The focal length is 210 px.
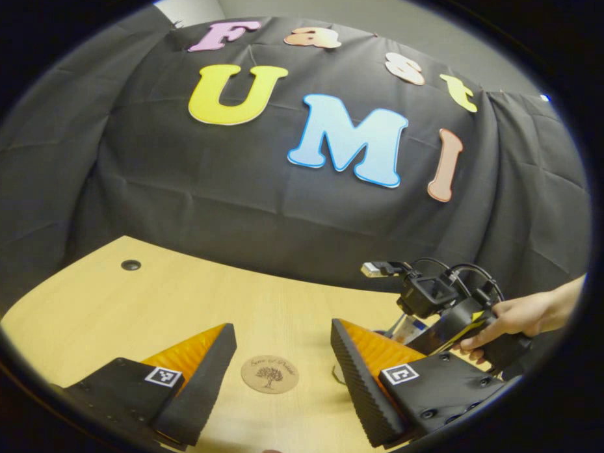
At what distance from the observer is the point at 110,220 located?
646 mm

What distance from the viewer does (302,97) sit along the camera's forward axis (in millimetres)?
674

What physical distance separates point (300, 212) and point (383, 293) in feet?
1.718

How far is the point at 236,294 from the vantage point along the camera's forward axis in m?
0.532

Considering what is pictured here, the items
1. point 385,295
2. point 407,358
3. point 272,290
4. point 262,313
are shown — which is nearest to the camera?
point 407,358

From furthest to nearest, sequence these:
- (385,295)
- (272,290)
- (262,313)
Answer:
(385,295), (272,290), (262,313)

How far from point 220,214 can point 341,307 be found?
554mm

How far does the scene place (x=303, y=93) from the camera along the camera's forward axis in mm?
671

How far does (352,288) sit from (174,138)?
3.327 feet

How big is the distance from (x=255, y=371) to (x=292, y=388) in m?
0.076

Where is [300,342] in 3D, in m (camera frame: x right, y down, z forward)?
(0.003, 0.298, 0.406)

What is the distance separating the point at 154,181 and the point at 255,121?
0.479 meters

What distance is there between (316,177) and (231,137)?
0.358 metres

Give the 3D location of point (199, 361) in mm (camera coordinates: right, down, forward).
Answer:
(-52, 81, 78)

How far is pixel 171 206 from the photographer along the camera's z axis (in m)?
0.682

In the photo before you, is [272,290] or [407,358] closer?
[407,358]

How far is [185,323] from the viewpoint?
346 millimetres

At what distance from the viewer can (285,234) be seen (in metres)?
0.755

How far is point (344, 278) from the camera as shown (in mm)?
815

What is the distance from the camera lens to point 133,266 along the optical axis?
455 millimetres

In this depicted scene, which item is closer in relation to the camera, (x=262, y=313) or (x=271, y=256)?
(x=262, y=313)

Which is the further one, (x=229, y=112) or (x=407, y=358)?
(x=229, y=112)

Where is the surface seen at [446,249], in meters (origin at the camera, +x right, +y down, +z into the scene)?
(0.725, 0.121, 0.853)
